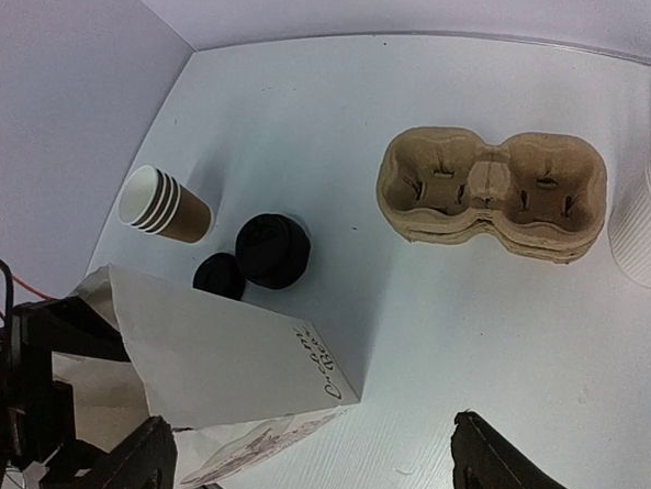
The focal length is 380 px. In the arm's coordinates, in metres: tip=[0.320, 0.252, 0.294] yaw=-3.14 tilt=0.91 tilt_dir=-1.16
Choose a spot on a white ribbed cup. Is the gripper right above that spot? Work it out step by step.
White ribbed cup: at (641, 225)
Spot straight below the gripper: (450, 391)
Error right in the picture ≈ 0.191 m
Error up in the picture ≈ 0.109 m
Picture right, in the arm's axes = (cos(yaw), sin(yaw)) = (cos(-3.14), sin(-3.14)) = (-1.000, -0.002)
Picture up, in the arm's axes = (-sin(yaw), cos(yaw)) = (0.002, -1.000)
Move = error right × picture right + error up × picture up = 0.191 × (-1.000, -0.002) + 0.109 × (0.002, -1.000) = (-0.191, -0.109) m
New position = tip + move = (0.320, 0.252) + (-0.191, -0.109) = (0.129, 0.143) m
Length of the move = √((-0.191)² + (-0.109)²) = 0.220 m
Lined up (within 0.02 m)? 0.220 ≥ 0.02, so no
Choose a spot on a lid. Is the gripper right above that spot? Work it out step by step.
Lid: at (219, 276)
Spot straight below the gripper: (450, 391)
Error right in the picture ≈ -0.286 m
Error up in the picture ≈ 0.158 m
Picture right, in the arm's axes = (cos(yaw), sin(yaw)) = (cos(-3.14), sin(-3.14)) = (-1.000, -0.002)
Picture up, in the arm's axes = (-sin(yaw), cos(yaw)) = (0.002, -1.000)
Move = error right × picture right + error up × picture up = -0.286 × (-1.000, -0.002) + 0.158 × (0.002, -1.000) = (0.286, -0.157) m
New position = tip + move = (0.320, 0.252) + (0.286, -0.157) = (0.606, 0.095) m
Length of the move = √(0.286² + (-0.157)²) = 0.326 m
Lined up (within 0.02 m)? 0.326 ≥ 0.02, so no
